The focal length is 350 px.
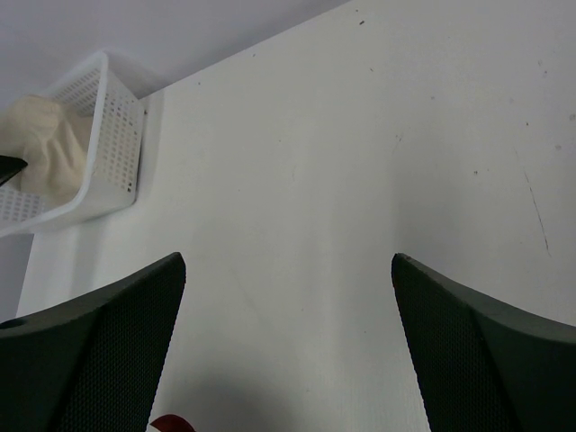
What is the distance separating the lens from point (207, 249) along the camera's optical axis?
46.6 centimetres

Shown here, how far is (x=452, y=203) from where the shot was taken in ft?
1.05

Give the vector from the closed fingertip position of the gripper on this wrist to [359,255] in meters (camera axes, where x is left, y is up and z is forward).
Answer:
(-0.069, -0.020, 0.204)

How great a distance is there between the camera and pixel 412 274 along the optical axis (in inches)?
4.95

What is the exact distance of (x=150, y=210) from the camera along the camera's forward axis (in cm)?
55.1

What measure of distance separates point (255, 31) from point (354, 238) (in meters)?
0.35

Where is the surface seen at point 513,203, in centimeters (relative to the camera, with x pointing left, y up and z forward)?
(-18.6, 1.2, 29.3)

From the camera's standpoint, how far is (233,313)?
0.42 meters

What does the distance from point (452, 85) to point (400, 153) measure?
83mm

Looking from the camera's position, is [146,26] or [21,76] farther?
[21,76]

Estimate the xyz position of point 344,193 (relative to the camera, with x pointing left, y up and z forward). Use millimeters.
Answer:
(-56, 27, 380)

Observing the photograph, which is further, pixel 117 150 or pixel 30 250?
pixel 30 250

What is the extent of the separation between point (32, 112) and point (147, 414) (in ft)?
1.88

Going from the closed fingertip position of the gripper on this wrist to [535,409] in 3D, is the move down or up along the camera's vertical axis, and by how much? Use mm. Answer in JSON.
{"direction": "down", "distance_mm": 19}

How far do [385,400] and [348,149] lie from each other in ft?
0.83

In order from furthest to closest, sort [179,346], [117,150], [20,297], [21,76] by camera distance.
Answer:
[20,297]
[21,76]
[117,150]
[179,346]

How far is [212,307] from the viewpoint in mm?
437

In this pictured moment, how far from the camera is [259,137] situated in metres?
0.47

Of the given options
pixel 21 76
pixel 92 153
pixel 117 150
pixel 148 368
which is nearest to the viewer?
pixel 148 368

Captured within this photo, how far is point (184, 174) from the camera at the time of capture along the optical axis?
529 mm

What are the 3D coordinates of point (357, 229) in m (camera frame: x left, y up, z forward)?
(-0.067, -0.011, 0.361)

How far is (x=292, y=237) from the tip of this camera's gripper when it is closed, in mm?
251

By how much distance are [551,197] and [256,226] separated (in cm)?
29.5

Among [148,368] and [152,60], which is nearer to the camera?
[148,368]

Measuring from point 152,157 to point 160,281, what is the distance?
1.678 feet

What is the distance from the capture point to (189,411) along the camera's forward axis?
0.42 m

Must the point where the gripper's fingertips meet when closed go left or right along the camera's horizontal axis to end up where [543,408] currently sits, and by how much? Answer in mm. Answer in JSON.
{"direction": "right", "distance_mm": 47}
